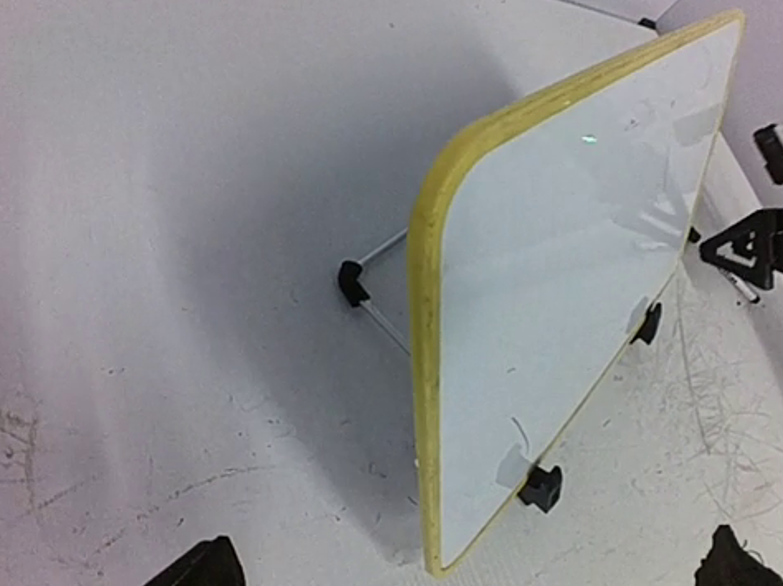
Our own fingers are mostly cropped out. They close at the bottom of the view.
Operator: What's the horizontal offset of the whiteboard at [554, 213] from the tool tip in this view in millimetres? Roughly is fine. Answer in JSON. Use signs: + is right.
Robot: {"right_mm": 23}
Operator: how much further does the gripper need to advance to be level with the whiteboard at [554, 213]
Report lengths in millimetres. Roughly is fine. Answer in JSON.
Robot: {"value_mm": 90}
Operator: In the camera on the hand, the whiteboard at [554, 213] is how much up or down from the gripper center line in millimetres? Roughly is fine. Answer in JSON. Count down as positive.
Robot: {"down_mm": -39}
